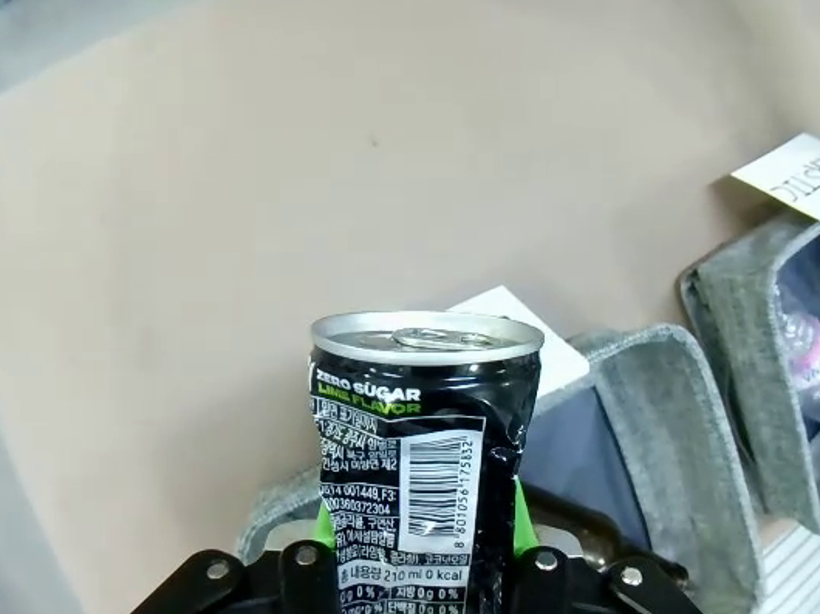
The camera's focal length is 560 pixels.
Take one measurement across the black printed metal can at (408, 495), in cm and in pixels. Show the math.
Real span ≈ 4.2 cm
Edges: (321, 488), (512, 504)
Span in pixels = √((512 - 321)² + (504 - 488)²) = 192 px
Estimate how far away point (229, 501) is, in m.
0.32
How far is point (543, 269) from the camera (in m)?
0.34
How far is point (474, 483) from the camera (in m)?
0.11
